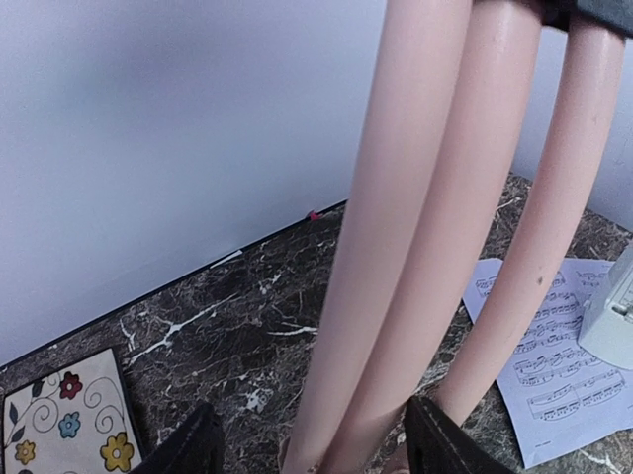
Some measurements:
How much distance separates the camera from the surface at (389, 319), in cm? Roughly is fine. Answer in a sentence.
Relative to the camera, the surface at (389, 319) sits at a depth of 7 centimetres.
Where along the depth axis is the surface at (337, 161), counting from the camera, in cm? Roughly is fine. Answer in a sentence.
In camera coordinates, the surface at (337, 161) has a depth of 62 centimetres.
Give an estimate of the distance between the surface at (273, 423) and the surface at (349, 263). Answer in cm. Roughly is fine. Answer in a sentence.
The 3D distance between the surface at (273, 423) and the surface at (349, 263) comes to 31 centimetres.
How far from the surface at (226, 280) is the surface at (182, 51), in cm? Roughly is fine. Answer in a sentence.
The distance separating the surface at (182, 51) and the surface at (226, 280) is roughly 33 centimetres.
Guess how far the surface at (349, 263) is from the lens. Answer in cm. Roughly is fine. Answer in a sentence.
The camera is separated from the surface at (349, 263) by 6 centimetres.
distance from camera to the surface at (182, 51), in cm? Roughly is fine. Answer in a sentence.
Measured from the camera, the surface at (182, 51) is 38 centimetres away.
